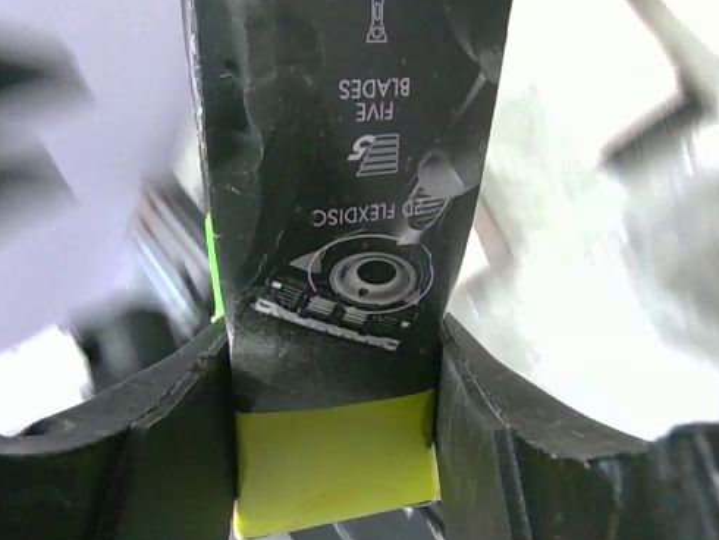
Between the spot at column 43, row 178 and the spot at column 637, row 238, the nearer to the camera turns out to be the spot at column 43, row 178.
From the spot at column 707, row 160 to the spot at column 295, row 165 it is 27.7 cm.
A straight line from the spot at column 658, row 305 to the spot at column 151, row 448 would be 29.4 cm long.
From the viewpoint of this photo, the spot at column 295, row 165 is 9.1 cm away.
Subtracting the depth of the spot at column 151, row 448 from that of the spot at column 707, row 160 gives 21.4 cm.
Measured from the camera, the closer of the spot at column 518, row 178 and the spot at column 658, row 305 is the spot at column 658, row 305.
